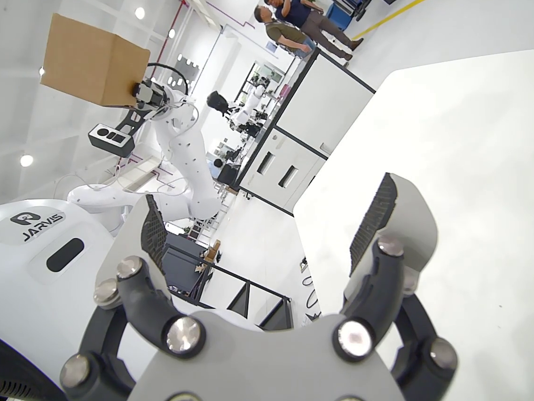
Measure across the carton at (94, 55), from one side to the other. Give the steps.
Actual span ≈ 8.1 cm
Opposite edges: (80, 98), (104, 30)
Apparent span = √((104 - 80)² + (98 - 30)²) = 72 px
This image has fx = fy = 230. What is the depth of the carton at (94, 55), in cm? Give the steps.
Depth = focal length · actual span / apparent span = 230 · 8.1 / 72 = 25.9 cm
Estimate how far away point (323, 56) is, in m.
0.927
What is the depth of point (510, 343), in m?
0.197
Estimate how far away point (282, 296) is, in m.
1.740
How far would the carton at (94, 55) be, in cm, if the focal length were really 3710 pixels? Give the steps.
Depth = focal length · actual span / apparent span = 3710 · 8.1 / 72 = 417.4 cm
